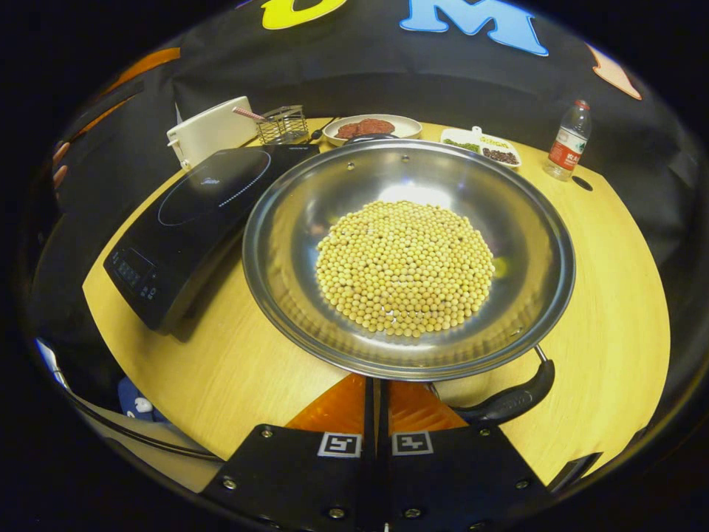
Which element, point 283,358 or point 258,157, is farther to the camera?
point 258,157

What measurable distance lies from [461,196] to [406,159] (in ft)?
0.246

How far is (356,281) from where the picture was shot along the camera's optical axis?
19.9 cm

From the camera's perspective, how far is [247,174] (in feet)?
0.938

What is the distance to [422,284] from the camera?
191 mm

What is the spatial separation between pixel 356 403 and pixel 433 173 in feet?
0.816

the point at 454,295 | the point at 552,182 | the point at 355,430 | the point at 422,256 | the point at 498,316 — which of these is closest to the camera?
the point at 355,430

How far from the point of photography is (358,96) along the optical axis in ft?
1.571

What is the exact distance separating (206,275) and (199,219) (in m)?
0.083

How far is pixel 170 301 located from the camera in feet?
0.546

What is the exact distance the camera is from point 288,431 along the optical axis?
0.064m

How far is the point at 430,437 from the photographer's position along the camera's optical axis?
5.9cm

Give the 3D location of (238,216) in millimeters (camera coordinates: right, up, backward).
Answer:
(-125, 59, -228)

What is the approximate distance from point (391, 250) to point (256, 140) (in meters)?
0.560

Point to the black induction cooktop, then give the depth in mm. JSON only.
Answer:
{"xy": [187, 221], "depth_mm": 234}

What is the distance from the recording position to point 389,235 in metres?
0.224

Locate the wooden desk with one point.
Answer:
[608, 295]

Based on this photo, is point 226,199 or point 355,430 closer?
point 355,430

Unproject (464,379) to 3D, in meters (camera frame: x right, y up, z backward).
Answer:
(0.086, -0.102, -0.154)
